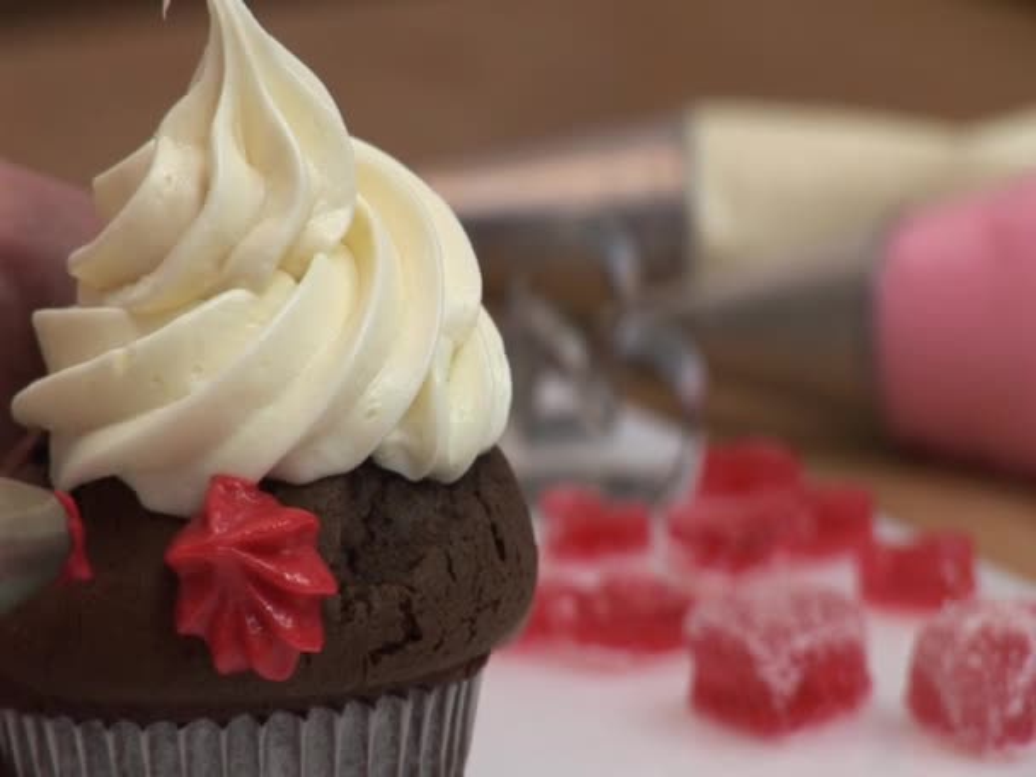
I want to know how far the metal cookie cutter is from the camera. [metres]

0.490

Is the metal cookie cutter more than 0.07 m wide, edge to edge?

no

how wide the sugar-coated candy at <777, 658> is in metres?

0.022

